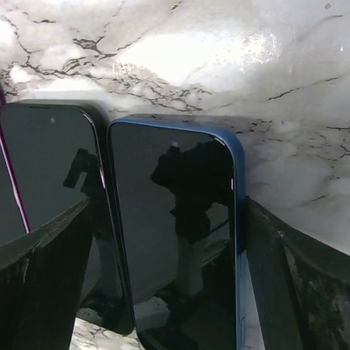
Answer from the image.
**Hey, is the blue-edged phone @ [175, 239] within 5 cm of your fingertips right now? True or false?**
true

